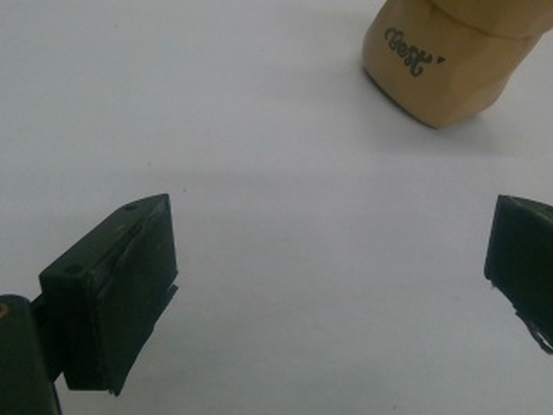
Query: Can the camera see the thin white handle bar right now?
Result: No.
Query: Locate the cup and estimate the distance from the camera (centimetres).
Result: (457, 57), 17.7 centimeters
Query: What's the z-distance of the surface at (507, 338) from the camera?
Result: 14.2 centimeters.
